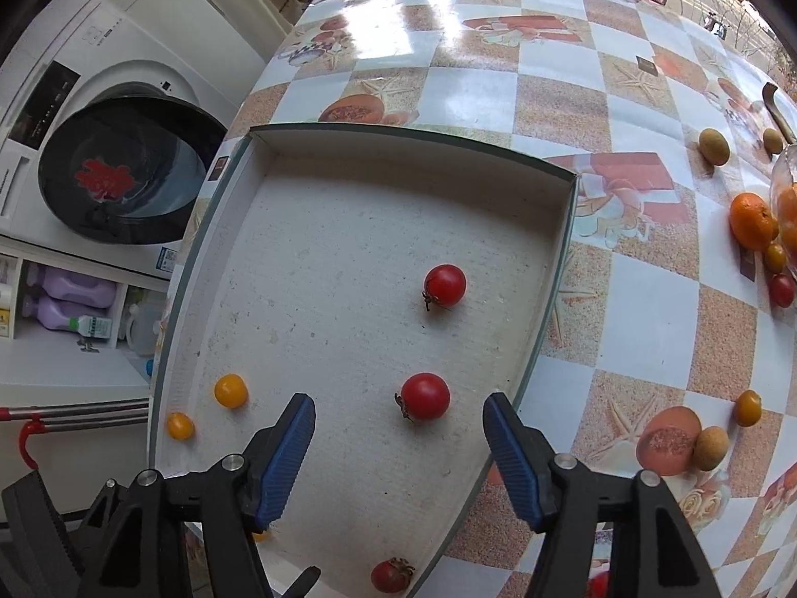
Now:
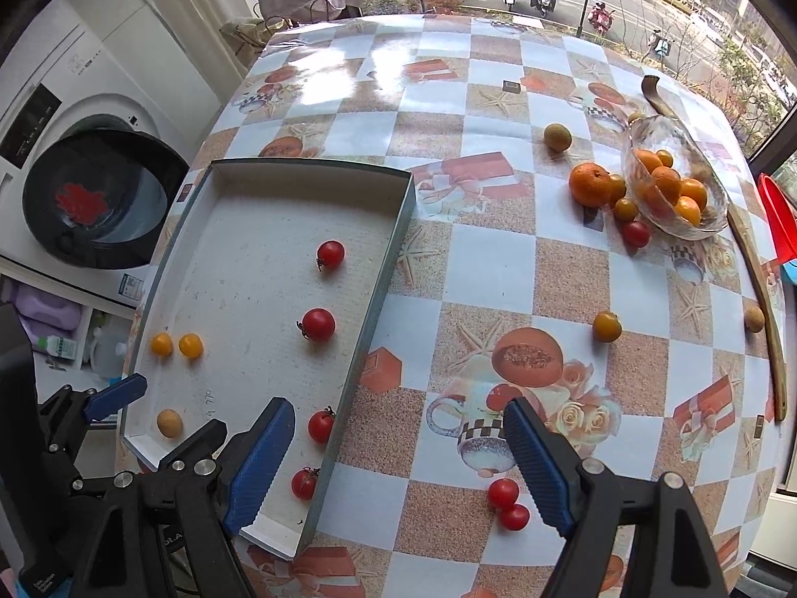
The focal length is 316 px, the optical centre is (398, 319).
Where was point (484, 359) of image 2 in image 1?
[628, 446]
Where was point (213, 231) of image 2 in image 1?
[257, 226]
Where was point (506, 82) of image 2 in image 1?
[640, 59]
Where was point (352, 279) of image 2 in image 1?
[474, 325]
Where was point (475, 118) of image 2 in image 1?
[618, 100]
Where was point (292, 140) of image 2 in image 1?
[368, 99]
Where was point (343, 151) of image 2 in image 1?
[446, 119]
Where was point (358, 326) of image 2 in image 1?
[481, 397]
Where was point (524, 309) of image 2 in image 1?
[679, 382]
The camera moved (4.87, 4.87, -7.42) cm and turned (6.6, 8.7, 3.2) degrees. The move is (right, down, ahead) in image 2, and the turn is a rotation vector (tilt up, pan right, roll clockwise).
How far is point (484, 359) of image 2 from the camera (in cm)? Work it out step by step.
Same point in image 1: (628, 446)
Lens distortion: too large to triangulate
Depth ≈ 20.8 cm
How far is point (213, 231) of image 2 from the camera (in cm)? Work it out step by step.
Same point in image 1: (257, 226)
Lens distortion: too large to triangulate
Depth ≈ 26.2 cm
